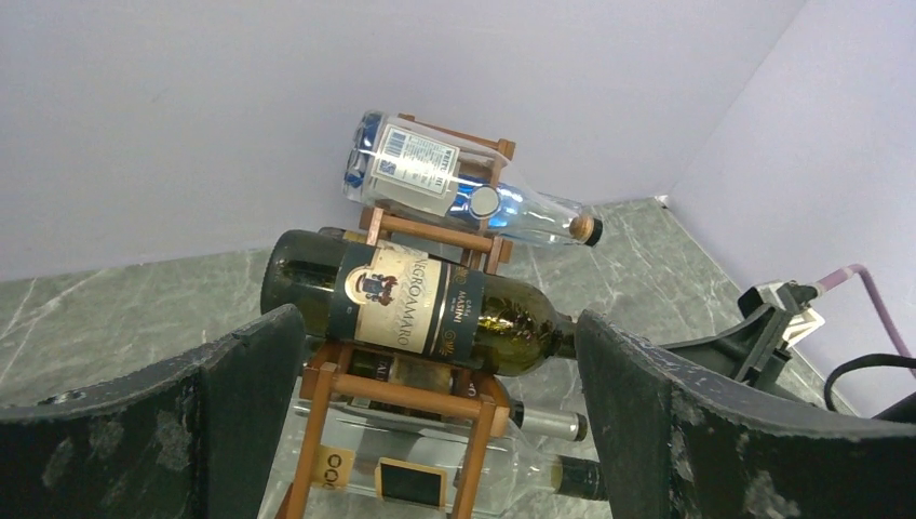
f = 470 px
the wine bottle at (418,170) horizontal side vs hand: left
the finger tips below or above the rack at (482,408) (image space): above
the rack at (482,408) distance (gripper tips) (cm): 16.3
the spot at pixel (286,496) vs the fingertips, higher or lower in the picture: lower
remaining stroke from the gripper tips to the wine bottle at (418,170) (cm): 23.8
